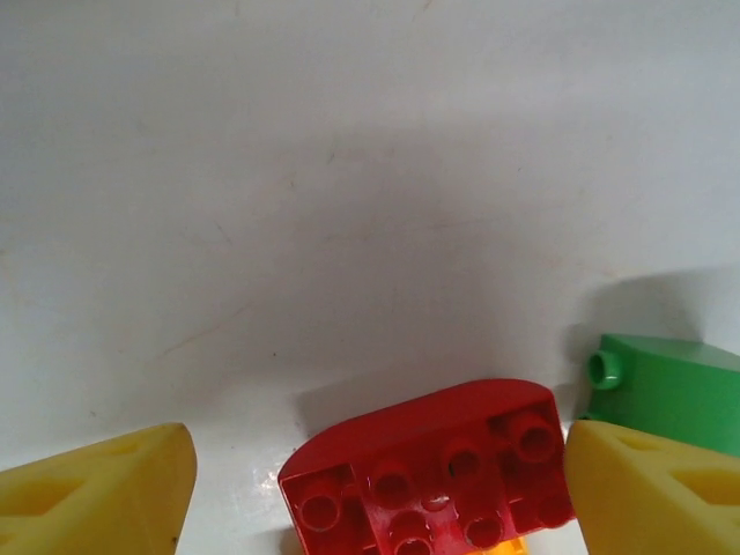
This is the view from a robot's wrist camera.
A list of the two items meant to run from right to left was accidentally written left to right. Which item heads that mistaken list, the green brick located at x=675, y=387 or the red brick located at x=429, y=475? the red brick
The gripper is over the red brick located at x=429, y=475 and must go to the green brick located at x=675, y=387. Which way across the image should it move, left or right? right
